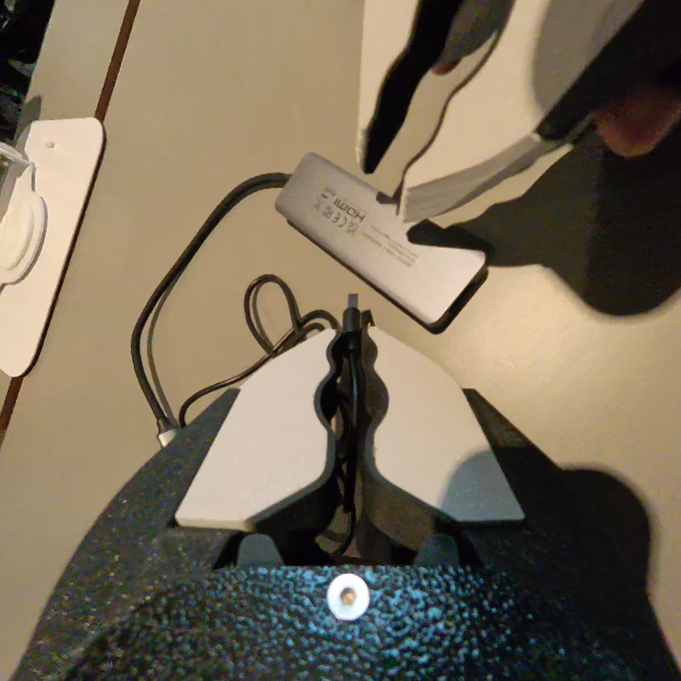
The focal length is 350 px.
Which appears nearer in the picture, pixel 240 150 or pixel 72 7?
pixel 240 150

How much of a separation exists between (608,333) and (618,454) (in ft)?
0.131

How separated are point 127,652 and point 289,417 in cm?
5.0

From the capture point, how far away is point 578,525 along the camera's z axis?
6.1 cm

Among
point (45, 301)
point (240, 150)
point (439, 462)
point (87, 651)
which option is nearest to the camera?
point (87, 651)

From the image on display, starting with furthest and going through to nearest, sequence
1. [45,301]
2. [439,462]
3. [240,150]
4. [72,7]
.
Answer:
[72,7] → [45,301] → [240,150] → [439,462]

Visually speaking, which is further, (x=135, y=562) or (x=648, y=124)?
(x=648, y=124)

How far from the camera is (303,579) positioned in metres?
0.050

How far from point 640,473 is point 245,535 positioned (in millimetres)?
119

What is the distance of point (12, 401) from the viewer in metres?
0.308

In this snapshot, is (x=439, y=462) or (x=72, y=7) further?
(x=72, y=7)

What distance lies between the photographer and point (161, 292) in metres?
0.224

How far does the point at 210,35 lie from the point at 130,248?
0.512 ft

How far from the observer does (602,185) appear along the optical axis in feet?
0.407

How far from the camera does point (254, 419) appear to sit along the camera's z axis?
0.086 m

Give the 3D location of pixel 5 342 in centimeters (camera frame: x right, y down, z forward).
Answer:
(-29.3, 0.3, 31.5)

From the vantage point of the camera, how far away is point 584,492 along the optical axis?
10.8cm

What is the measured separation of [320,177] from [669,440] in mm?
170

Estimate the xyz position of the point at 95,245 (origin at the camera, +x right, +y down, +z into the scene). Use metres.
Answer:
(-0.189, -0.072, 0.280)

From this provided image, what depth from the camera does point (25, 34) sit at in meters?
1.514

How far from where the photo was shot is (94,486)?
0.228 m

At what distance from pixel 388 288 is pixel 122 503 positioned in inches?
4.45

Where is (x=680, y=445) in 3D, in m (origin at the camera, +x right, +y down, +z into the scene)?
(0.103, 0.032, 0.100)
